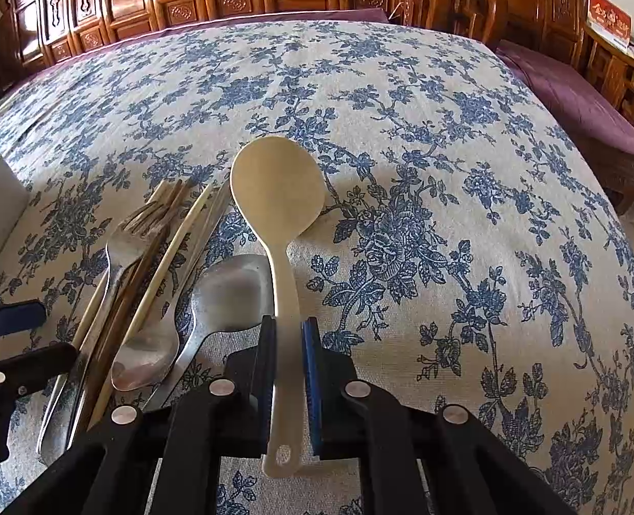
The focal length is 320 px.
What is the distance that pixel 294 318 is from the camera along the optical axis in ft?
0.411

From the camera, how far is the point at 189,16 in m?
0.867

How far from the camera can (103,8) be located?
779 mm

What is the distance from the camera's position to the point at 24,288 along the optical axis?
149mm

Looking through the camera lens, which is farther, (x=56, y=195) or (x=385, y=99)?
(x=385, y=99)

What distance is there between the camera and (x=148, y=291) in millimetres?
147

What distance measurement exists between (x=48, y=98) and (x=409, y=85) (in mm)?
577

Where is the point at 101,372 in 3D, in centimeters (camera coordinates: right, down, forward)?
(-10.6, 5.9, 12.3)

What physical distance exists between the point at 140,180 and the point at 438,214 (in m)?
0.207

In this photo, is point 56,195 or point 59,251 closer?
point 59,251

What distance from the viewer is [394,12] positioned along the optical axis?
744 millimetres

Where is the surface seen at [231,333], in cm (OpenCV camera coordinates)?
(-3.9, 3.6, 14.1)

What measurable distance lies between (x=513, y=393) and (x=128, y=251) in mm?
216

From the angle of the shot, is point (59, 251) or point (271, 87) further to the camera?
point (271, 87)

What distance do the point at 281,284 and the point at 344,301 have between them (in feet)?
0.108

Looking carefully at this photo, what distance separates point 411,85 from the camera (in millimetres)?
278

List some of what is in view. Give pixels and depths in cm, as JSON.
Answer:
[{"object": "cream plastic spoon", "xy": [278, 191], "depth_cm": 16.8}, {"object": "fork", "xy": [127, 247], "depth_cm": 15.6}]

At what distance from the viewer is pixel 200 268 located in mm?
161
